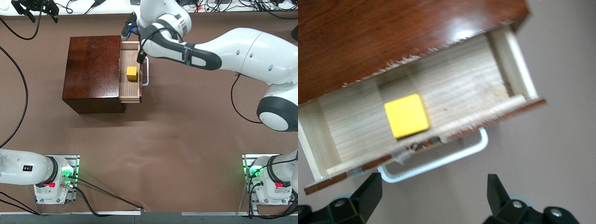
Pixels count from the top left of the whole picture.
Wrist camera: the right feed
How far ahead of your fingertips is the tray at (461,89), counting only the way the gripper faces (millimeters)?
about 133 mm

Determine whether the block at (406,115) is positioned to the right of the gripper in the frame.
no

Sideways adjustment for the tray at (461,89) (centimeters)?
3.3 cm right

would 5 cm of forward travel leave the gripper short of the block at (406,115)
yes

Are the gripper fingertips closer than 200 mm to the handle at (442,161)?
yes

